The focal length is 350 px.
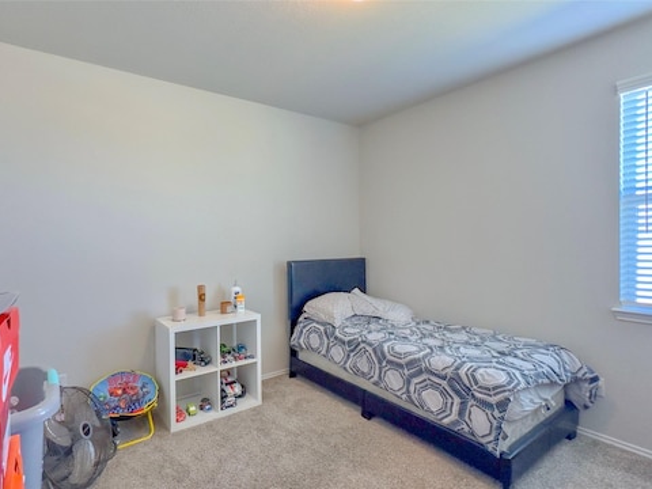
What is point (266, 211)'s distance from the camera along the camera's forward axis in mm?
3119

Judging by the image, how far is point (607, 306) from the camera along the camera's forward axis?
233 centimetres

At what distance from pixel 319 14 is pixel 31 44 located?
1751 mm

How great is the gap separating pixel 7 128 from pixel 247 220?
1.74 m

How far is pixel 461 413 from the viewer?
6.31 ft

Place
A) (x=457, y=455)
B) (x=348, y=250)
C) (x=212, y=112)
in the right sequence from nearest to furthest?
(x=457, y=455) → (x=212, y=112) → (x=348, y=250)

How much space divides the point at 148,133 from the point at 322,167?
5.56 feet

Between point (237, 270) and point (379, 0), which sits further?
point (237, 270)

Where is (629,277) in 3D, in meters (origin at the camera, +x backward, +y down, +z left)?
(-2.29, 0.20, -1.75)

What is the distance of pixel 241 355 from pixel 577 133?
274cm

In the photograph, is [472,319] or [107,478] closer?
[107,478]

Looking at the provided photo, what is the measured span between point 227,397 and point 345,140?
8.92 feet

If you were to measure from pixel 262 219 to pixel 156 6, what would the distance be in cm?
174

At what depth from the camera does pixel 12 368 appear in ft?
2.95

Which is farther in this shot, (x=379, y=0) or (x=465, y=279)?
(x=465, y=279)

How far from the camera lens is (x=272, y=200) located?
3.16 metres

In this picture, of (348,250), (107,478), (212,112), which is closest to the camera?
(107,478)

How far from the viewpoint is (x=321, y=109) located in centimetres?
328

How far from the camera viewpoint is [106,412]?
2.02m

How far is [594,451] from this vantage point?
7.35ft

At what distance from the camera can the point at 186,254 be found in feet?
8.63

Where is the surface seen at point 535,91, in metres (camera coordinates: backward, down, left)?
(-2.61, -1.05, -1.41)

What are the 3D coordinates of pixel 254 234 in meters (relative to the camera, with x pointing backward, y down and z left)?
(-3.04, -0.09, 0.66)
